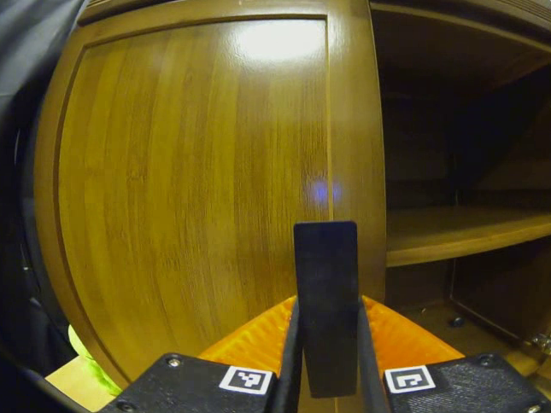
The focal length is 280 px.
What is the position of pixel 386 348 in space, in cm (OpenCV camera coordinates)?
(3.8, 6.3, 8.5)

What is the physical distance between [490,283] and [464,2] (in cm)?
46.7

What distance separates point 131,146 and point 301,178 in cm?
10.5

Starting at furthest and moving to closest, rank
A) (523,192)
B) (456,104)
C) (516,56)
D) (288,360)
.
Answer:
1. (456,104)
2. (523,192)
3. (516,56)
4. (288,360)

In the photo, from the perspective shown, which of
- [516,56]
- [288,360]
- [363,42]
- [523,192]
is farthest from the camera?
[523,192]

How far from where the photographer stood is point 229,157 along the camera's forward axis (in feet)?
0.46

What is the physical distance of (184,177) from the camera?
5.68 inches

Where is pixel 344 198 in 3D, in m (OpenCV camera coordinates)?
(0.035, -0.004, 0.137)

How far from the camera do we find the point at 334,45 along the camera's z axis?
13.1cm

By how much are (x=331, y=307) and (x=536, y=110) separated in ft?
1.17

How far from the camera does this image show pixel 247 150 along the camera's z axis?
0.460 feet

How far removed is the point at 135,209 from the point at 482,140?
48.0 centimetres

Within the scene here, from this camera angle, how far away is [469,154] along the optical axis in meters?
0.39

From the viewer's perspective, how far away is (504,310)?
0.962ft

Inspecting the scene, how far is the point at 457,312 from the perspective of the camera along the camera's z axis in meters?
0.44

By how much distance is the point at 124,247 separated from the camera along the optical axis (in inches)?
5.97

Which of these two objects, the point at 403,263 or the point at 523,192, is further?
the point at 523,192

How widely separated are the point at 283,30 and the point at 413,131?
1.398ft

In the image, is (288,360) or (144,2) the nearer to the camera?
(288,360)

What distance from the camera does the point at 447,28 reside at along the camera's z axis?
14.9 centimetres

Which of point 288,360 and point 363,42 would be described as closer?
point 288,360

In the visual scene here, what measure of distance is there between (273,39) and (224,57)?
0.106 feet

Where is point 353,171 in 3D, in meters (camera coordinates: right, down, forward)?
(0.040, -0.020, 0.136)
